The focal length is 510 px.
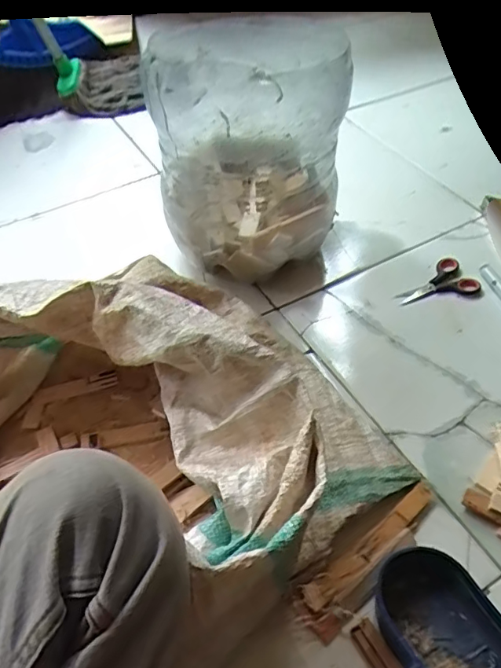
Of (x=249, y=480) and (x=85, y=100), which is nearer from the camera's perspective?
(x=249, y=480)

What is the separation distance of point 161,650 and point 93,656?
4.5 centimetres

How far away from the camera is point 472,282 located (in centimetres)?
70.8

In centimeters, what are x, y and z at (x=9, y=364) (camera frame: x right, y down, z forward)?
(-27.7, 3.5, 58.7)

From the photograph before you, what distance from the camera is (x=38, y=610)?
27.1 centimetres

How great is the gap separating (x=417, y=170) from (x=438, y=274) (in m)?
0.237

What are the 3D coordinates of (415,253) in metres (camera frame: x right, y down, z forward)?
(0.242, -0.118, 0.751)

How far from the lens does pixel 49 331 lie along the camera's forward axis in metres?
0.525

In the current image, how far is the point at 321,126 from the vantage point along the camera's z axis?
55.6 centimetres

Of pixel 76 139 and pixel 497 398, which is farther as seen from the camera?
pixel 76 139

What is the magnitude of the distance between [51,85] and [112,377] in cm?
79.6

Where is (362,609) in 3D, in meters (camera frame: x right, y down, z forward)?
(0.100, 0.245, 0.457)

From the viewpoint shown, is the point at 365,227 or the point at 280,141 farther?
the point at 365,227

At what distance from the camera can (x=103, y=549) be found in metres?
0.292

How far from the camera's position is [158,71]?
0.551 metres

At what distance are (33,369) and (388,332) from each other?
1.461 ft

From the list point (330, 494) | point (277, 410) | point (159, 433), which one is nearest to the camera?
point (277, 410)

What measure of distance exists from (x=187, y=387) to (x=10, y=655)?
282 mm

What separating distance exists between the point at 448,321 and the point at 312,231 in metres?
0.215

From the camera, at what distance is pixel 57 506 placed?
292 millimetres

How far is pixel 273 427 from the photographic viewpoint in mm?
451

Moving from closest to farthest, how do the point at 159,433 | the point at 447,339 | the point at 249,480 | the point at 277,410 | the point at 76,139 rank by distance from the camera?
the point at 249,480
the point at 277,410
the point at 159,433
the point at 447,339
the point at 76,139

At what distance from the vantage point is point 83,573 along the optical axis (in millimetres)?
285
